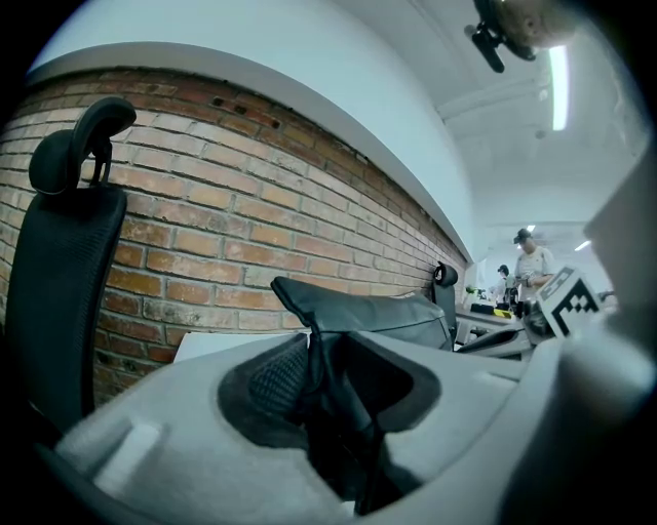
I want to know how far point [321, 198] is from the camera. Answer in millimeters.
482mm.
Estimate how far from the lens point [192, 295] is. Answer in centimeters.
29.3cm.
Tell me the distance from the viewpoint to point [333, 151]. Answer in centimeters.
49.6cm.
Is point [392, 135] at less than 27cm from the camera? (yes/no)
No.
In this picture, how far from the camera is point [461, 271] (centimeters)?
177.3cm.
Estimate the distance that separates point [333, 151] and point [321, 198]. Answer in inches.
7.9in.
